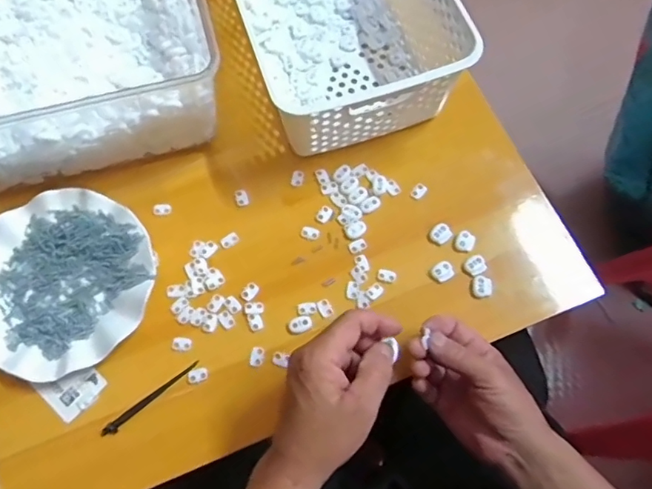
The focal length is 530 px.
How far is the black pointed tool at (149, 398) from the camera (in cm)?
49.1
